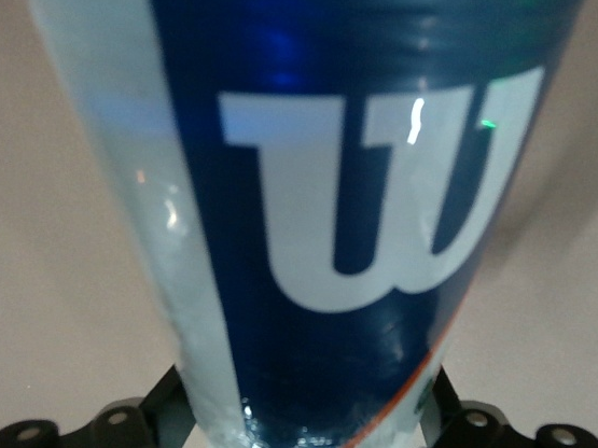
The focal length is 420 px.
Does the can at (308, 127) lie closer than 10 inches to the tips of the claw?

Yes

